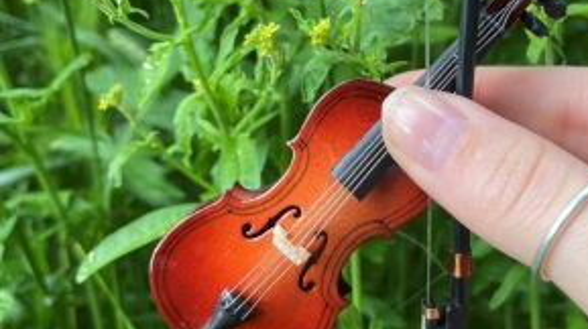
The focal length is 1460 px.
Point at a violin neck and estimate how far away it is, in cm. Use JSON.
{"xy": [373, 143], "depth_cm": 24.4}
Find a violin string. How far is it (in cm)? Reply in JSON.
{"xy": [338, 195], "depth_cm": 24.6}
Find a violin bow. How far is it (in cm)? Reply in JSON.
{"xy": [454, 307], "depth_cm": 24.4}
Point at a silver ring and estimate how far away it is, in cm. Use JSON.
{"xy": [566, 220], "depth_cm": 23.0}
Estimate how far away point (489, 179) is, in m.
0.231
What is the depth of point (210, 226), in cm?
24.5
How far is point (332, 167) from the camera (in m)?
0.246
